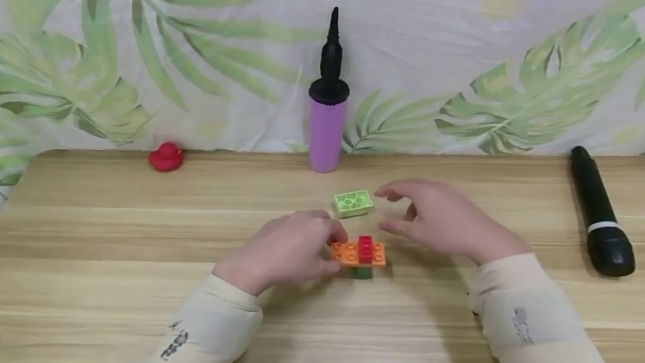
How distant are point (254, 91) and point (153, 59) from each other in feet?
0.464

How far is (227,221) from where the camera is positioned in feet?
1.868

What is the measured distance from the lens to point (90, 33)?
419mm

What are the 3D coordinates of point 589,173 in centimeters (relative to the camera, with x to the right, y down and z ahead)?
(38.9, -1.3, 63.9)

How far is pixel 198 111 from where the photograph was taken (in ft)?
1.862

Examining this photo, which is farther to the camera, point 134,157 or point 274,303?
point 134,157

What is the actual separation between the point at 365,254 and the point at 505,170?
12.43 inches

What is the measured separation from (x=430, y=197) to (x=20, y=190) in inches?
22.90

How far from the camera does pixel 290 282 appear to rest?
0.415 metres

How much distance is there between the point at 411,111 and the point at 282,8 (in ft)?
0.775

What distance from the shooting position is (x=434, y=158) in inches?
26.90

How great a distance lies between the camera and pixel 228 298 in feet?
1.230

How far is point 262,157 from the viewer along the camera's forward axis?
680 mm

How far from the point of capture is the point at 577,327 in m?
0.391

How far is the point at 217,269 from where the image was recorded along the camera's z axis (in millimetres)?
400

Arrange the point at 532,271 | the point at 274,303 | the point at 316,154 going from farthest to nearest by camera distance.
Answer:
the point at 316,154 > the point at 274,303 > the point at 532,271

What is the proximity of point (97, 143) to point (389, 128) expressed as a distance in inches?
18.07

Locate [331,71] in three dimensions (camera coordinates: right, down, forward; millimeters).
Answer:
(11, -146, 502)

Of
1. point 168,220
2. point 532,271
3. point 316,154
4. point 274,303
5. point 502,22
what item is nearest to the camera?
point 532,271

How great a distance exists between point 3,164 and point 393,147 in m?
0.603

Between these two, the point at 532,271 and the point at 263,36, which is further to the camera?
the point at 263,36

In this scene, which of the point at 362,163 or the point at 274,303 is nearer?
the point at 274,303

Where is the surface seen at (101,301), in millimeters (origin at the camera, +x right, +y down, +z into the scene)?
(-273, 165, 502)
